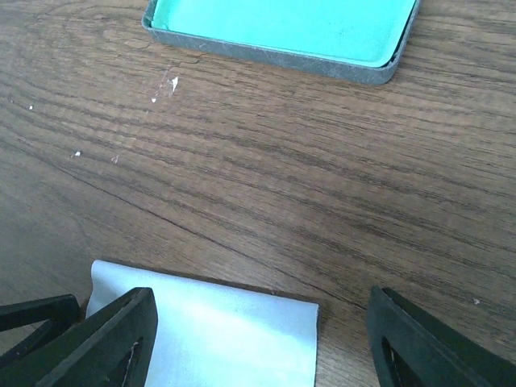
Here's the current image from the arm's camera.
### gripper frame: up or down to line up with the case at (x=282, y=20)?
up

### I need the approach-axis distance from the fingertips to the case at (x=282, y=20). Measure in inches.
around 5.7 inches

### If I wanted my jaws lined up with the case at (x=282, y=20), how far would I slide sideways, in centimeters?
right 1.2 centimeters

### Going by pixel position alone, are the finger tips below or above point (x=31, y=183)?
below

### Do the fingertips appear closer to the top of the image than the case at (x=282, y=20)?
no

